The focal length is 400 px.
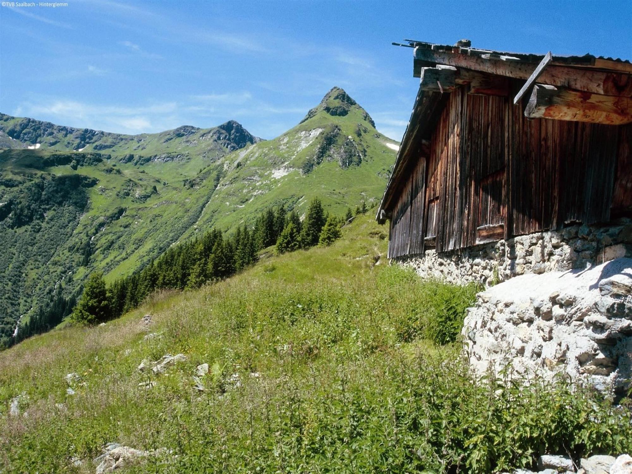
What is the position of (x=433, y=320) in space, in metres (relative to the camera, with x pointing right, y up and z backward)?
(2.59, -1.84, -8.73)

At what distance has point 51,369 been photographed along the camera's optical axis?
36.8ft

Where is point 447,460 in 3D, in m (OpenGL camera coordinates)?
(1.21, -2.07, -3.66)

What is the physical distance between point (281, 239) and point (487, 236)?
49.6m

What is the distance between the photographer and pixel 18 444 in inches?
263

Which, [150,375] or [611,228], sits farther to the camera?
[150,375]

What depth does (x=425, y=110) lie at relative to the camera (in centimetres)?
1238

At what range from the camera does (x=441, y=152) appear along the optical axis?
41.0 feet

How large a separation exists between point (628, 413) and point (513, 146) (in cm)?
568

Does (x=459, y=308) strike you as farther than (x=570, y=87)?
Yes

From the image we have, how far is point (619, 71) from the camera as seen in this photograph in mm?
4773

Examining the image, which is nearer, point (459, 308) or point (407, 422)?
point (407, 422)

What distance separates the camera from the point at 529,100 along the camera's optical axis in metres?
5.23

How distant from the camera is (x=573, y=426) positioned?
3.82 m

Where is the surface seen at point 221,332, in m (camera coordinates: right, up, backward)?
(-2.71, -2.73, -11.37)

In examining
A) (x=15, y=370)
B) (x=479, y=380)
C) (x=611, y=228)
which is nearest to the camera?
(x=479, y=380)

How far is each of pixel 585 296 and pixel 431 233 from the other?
887cm

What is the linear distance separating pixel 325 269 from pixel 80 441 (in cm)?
1803

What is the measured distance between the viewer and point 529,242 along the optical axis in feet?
24.3

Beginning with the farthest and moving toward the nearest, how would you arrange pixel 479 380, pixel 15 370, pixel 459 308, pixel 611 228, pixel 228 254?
1. pixel 228 254
2. pixel 15 370
3. pixel 459 308
4. pixel 611 228
5. pixel 479 380

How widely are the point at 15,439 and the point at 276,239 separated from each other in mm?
64845

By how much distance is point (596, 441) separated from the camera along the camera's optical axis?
3635 millimetres

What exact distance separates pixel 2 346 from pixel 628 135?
3056cm
